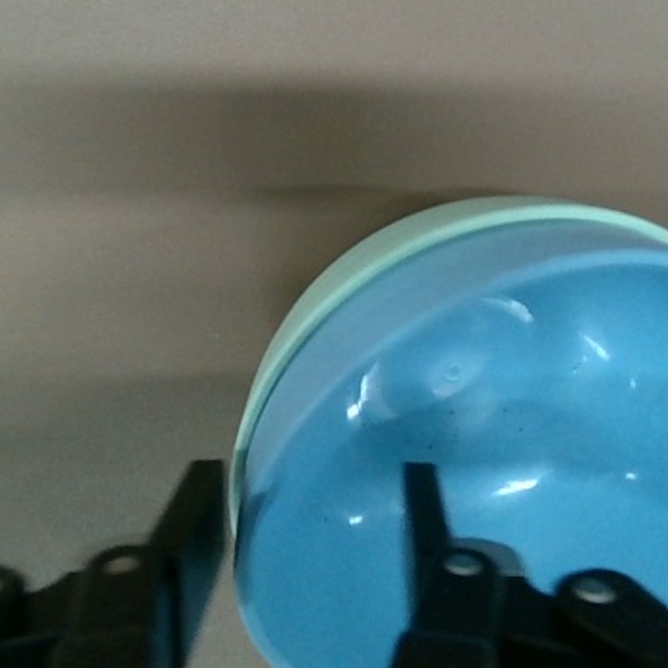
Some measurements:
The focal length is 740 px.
Operator: from the fingertips, is the green bowl at x=373, y=271 under 2 centimetres away
Reply YES or NO.
Robot: NO
